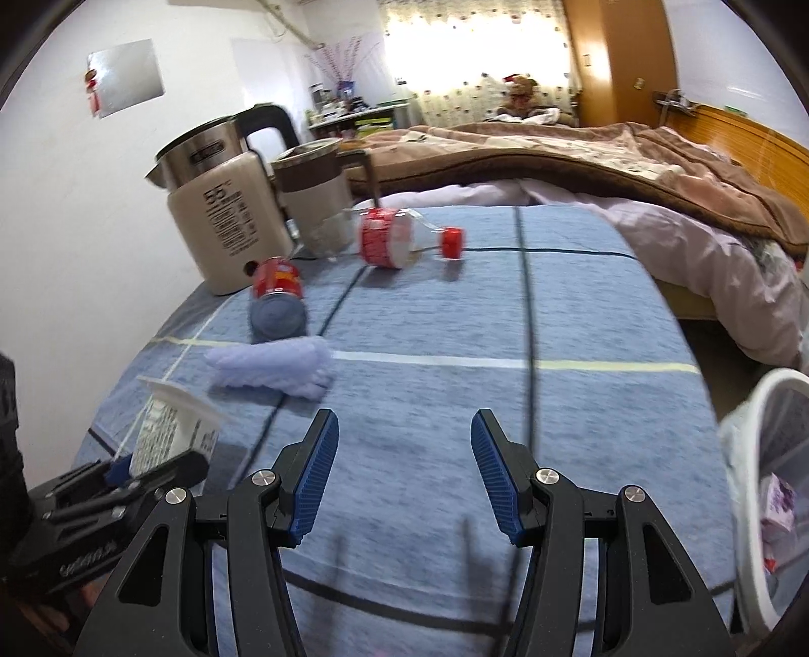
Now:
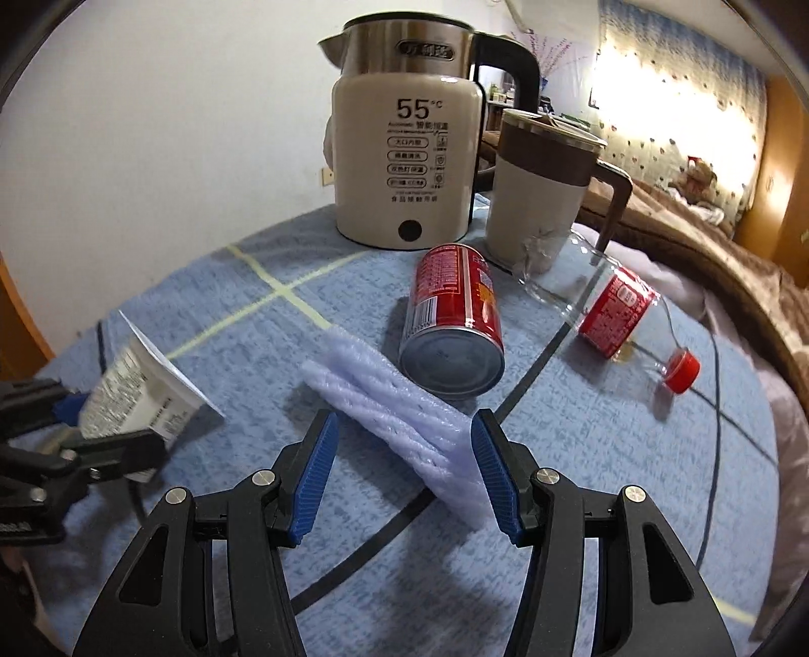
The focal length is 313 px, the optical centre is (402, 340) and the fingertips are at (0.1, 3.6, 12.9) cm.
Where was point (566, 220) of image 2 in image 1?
[337, 204]
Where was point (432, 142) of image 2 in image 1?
[236, 207]
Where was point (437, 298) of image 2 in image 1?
[259, 292]
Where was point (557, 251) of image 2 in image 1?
[340, 227]
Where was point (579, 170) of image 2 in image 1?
[329, 168]
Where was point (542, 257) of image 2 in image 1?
[332, 237]
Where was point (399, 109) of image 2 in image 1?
[207, 199]
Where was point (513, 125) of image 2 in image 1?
[277, 168]
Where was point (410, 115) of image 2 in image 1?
[215, 199]
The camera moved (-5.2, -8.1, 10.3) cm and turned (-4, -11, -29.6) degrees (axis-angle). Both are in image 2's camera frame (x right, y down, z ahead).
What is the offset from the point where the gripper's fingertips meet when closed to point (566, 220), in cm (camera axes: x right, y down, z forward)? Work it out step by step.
In image 1: (337, 204)
Lens distortion: too large to triangulate
Depth by eye ≈ 21.1 cm
Right of the camera ≈ 13.0 cm
Down from the camera ≈ -9.6 cm
From the fingertips = (right, down, depth) - fingertips = (13.0, -9.6, 21.1) - (0.1, 3.6, 12.9) = (12.9, -13.2, 8.2) cm
Between the fingers? no
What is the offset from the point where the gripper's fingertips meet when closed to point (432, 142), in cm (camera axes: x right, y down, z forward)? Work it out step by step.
In image 1: (236, 207)
Lens distortion: too large to triangulate
Depth by eye ≈ 20.4 cm
Right of the camera ≈ 2.3 cm
Down from the camera ≈ -15.3 cm
From the fingertips = (right, down, depth) - fingertips = (2.3, -15.3, 20.4) - (0.1, 3.6, 12.9) = (2.2, -18.9, 7.5) cm
Between the fingers? no
